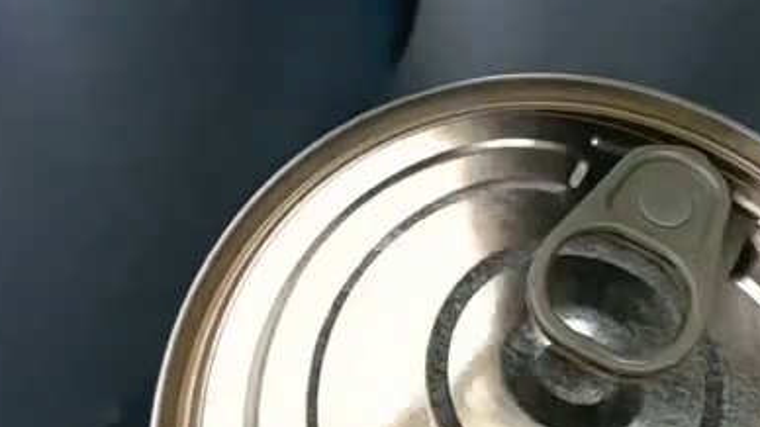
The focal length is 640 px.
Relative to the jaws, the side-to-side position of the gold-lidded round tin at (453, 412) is 13 millimetres left.
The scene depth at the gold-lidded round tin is 69 millimetres.
